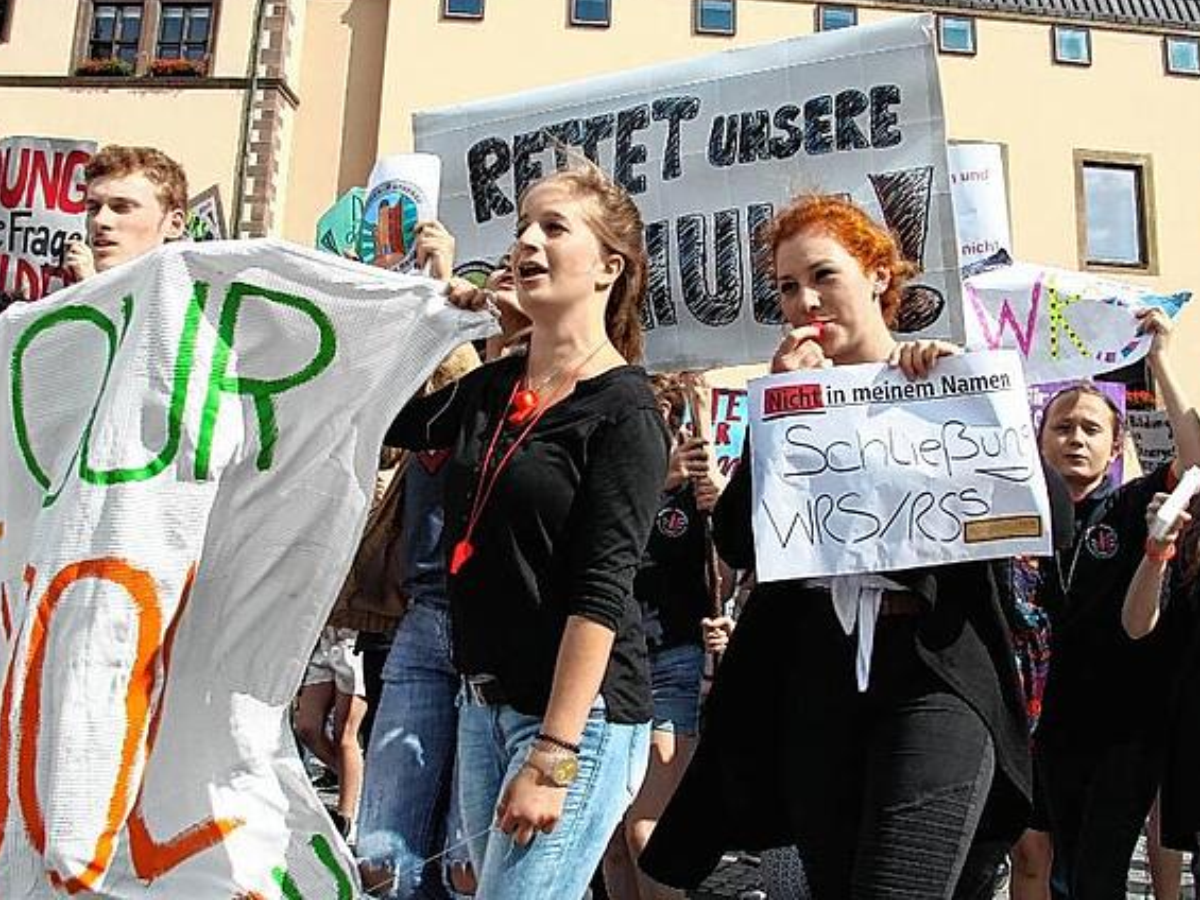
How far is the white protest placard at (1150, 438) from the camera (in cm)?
785.2
